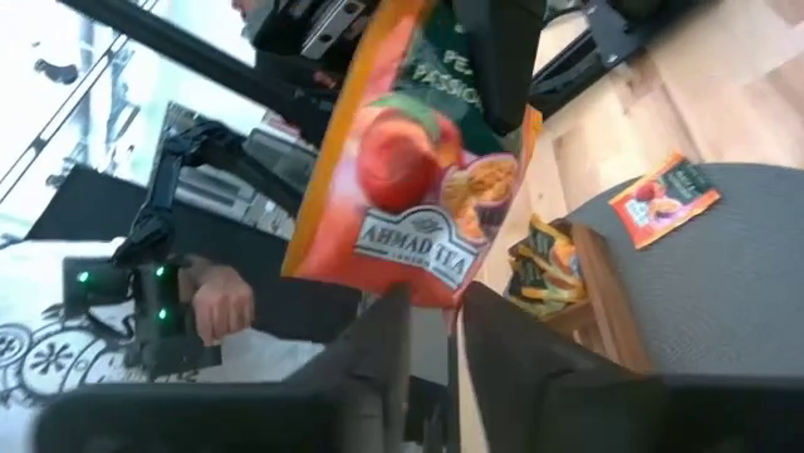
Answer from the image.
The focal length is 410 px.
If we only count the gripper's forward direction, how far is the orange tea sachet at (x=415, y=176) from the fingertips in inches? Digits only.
0.2
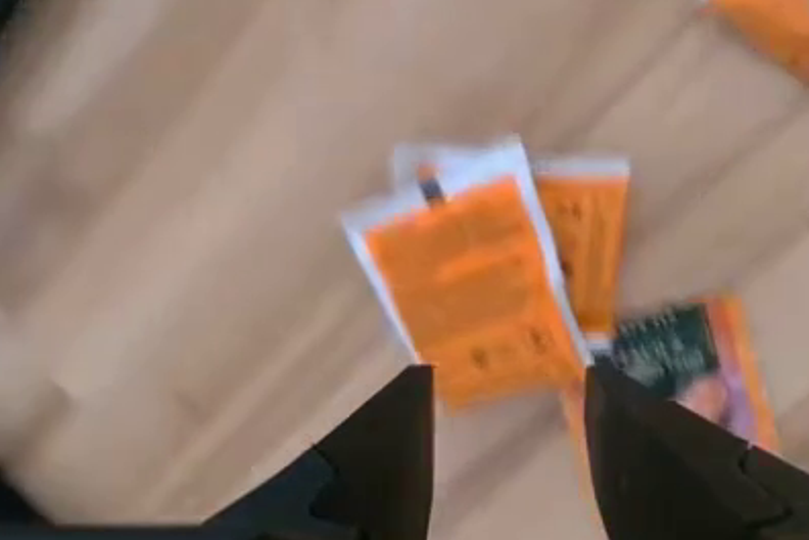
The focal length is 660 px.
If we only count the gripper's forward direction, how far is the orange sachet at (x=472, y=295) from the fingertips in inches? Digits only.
4.3
